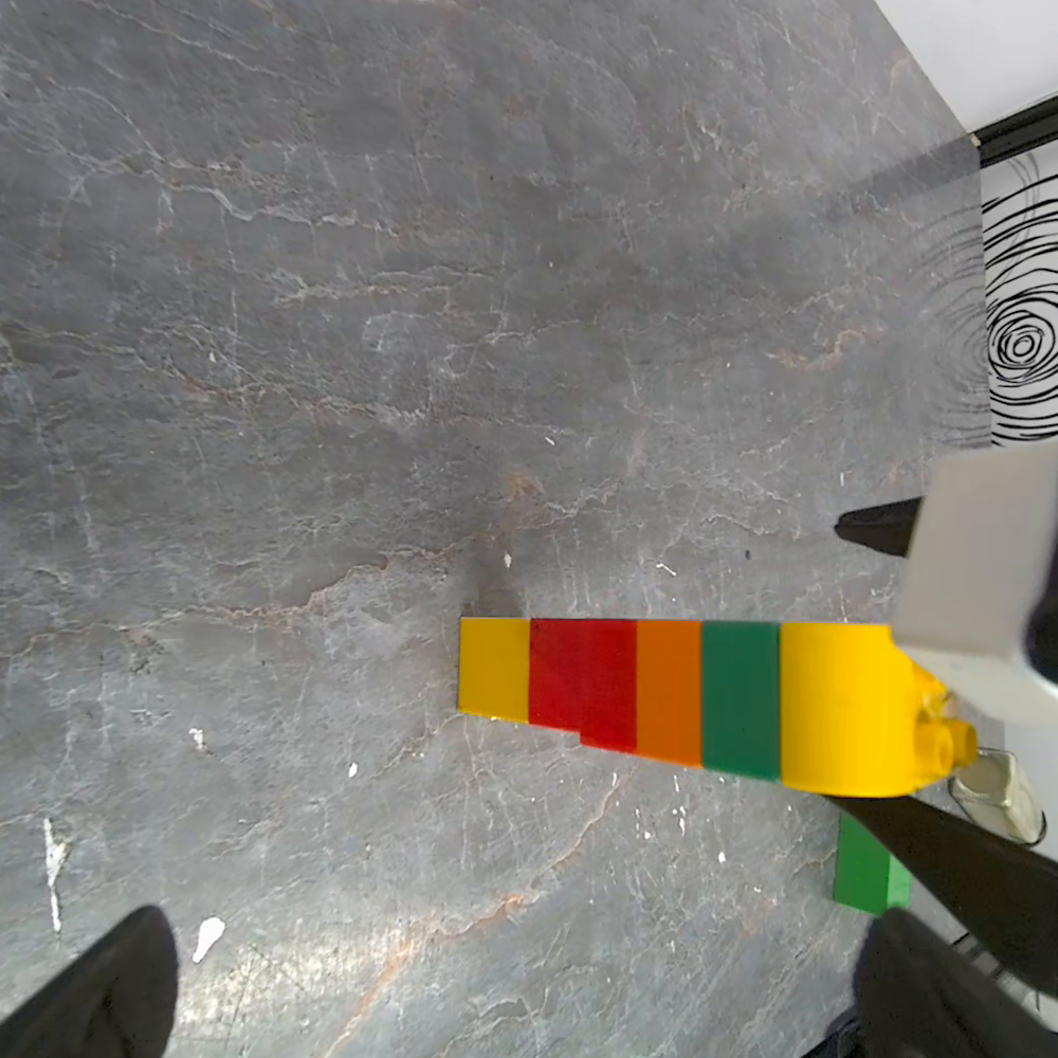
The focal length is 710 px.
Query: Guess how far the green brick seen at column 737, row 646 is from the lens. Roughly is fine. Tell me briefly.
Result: Maybe 6 inches.
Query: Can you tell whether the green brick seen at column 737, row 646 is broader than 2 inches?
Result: No.
